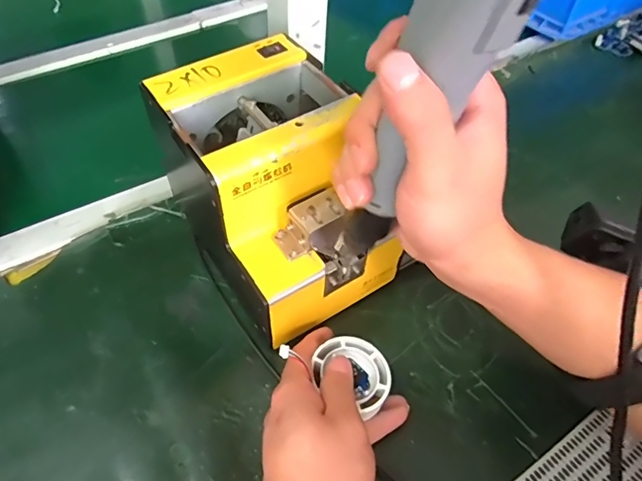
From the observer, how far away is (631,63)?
24.84 inches

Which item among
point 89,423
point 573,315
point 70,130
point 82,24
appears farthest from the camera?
point 70,130

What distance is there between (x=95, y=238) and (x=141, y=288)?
0.08 metres

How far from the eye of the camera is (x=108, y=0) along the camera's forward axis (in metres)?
0.86

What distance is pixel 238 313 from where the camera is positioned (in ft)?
1.21

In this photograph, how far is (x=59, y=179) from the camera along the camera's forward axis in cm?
114.9

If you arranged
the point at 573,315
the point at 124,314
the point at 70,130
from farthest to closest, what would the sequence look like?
the point at 70,130 > the point at 124,314 > the point at 573,315

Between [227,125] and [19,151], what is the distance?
38.57 inches

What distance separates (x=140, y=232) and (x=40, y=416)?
0.17 metres

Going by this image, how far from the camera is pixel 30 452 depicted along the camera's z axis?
11.73 inches

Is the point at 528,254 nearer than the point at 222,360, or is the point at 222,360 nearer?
the point at 528,254

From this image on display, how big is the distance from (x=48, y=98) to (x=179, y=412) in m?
1.10

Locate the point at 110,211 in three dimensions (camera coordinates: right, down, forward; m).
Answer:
(-0.212, -0.030, 0.433)

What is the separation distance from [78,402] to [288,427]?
0.18 metres

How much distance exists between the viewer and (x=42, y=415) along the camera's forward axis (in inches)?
12.34

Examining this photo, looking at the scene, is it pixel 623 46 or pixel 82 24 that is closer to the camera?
pixel 623 46

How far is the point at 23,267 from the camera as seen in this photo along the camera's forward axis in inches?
15.43

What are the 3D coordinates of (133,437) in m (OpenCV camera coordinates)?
(-0.131, 0.137, 0.302)

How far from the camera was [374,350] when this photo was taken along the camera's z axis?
1.043ft

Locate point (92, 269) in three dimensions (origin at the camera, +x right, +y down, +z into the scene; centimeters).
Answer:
(-20.7, 2.6, 38.8)

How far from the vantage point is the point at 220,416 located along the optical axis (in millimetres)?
313

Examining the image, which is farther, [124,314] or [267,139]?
[124,314]

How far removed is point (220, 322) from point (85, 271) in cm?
13.9
